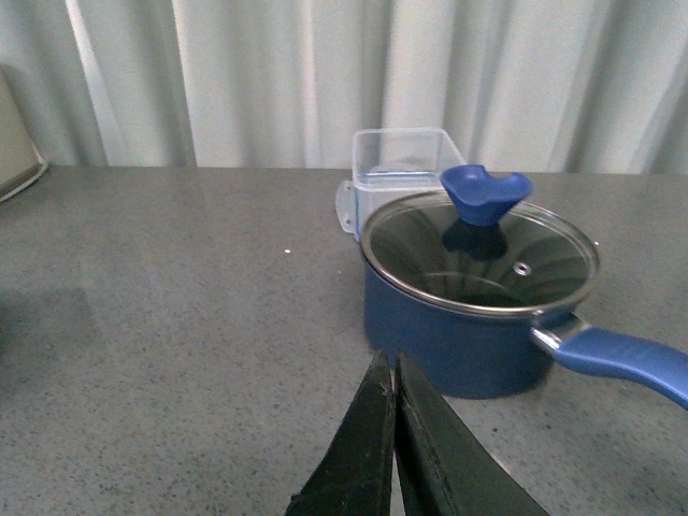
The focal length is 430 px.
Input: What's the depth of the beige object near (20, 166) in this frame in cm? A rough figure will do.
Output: About 64 cm
